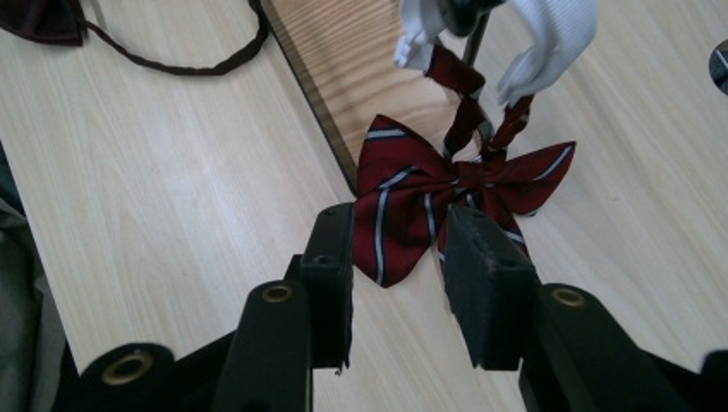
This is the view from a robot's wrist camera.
How far is the spot at (x=694, y=225) from me, looking through this camera, in inches?
9.8

From this vantage point, how far off is the spot at (x=383, y=371), in inches?
9.7

How far does the camera sit from the spot at (x=442, y=175), in inches?
8.4

